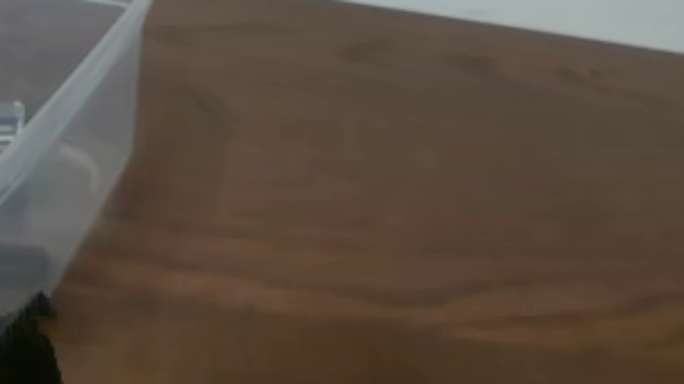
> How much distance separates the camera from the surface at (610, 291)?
That's 36.6cm.
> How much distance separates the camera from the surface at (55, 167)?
That's 28.5cm.
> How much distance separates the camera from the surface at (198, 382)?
That's 30.0cm.
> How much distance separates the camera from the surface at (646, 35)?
That's 58.5cm.
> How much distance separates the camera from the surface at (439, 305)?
That's 34.7cm.
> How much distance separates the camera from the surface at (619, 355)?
That's 33.5cm.
